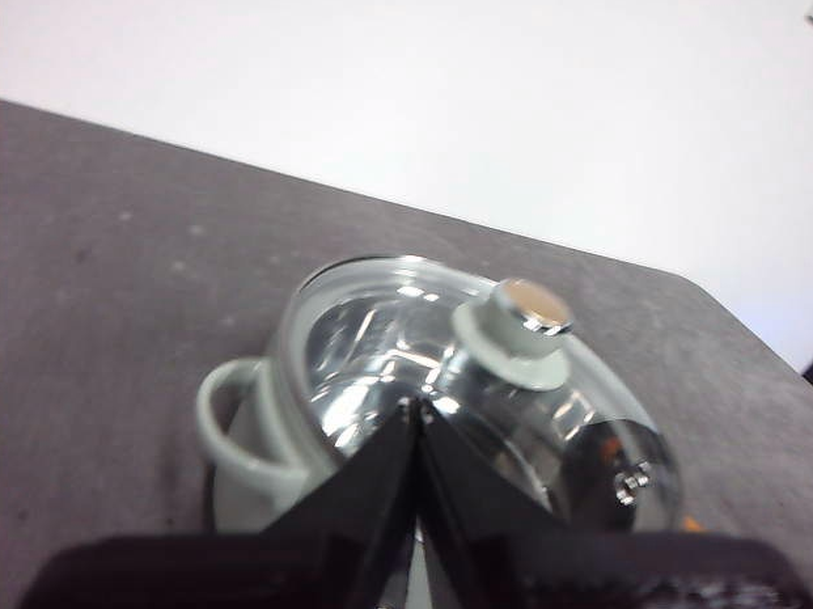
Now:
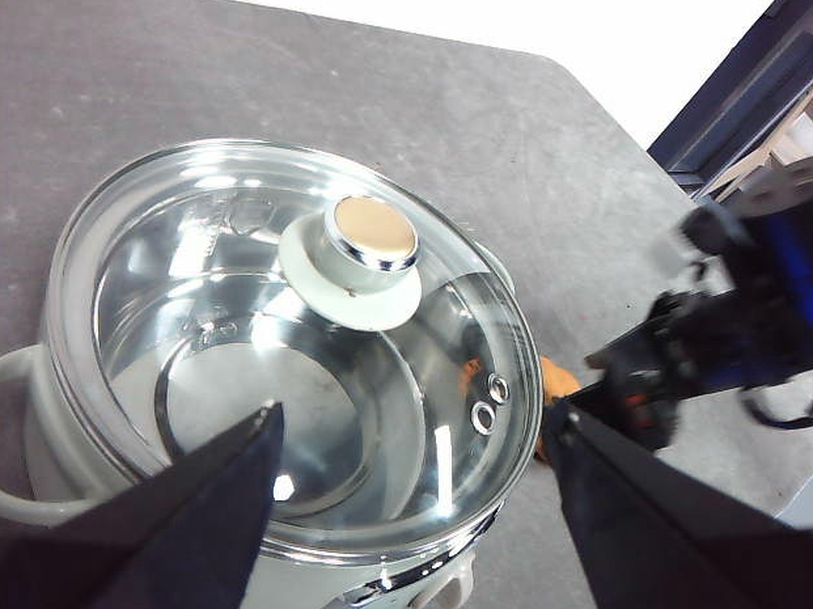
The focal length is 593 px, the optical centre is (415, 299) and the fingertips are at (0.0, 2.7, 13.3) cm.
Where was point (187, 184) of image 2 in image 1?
[386, 286]
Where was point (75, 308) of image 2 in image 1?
[297, 338]
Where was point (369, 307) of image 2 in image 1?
[526, 369]
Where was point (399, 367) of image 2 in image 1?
[523, 471]
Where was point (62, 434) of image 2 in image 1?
[272, 417]
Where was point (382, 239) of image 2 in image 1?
[542, 311]
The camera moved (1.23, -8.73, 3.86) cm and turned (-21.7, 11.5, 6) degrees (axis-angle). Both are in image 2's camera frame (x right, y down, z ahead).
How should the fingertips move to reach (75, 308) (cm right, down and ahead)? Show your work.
Same point in image 1: (297, 338)
Lens distortion: small
Corrected for the turn = (297, 338) rotated by (21.7, -11.5, -6) degrees = (149, 122)
Parallax in y = 122 − 308 = -186 px
Pixels from centre = 122 − 299 = -177 px
Depth = (focal length × move down − pixels from centre × move ahead) ÷ parallax = (593 × (-8.73) − (-177) × 3.86) ÷ (-186) = (-5176.89 − (-683.22)) ÷ (-186) = -4493.67 ÷ (-186) = 24.2 cm
Right of the camera = (x − centre x) × depth ÷ focal length = (75 − 415) × 24.2 ÷ 593 = -13.9 cm
Down from the camera = (y − centre y) × depth ÷ focal length = (308 − 299) × 24.2 ÷ 593 = 0.4 cm
Offset = (right, down, depth) − fingertips = (-13.9, 0.4, 24.2) − (0.0, 2.7, 13.3) = (-13.9, -2.3, 10.9) cm
Between the fingers? no
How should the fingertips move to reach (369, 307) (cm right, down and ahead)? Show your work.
Same point in image 1: (526, 369)
Lens distortion: small
Corrected for the turn = (526, 369) rotated by (21.7, -11.5, -6) degrees = (401, 135)
Parallax in y = 135 − 307 = -172 px
Pixels from centre = 135 − 299 = -164 px
Depth = (focal length × move down − pixels from centre × move ahead) ÷ parallax = (593 × (-8.73) − (-164) × 3.86) ÷ (-172) = (-5176.89 − (-633.04)) ÷ (-172) = -4543.85 ÷ (-172) = 26.4 cm
Right of the camera = (x − centre x) × depth ÷ focal length = (369 − 415) × 26.4 ÷ 593 = -2.0 cm
Down from the camera = (y − centre y) × depth ÷ focal length = (307 − 299) × 26.4 ÷ 593 = 0.4 cm
Offset = (right, down, depth) − fingertips = (-2.0, 0.4, 26.4) − (0.0, 2.7, 13.3) = (-2.0, -2.3, 13.1) cm
Between the fingers? no
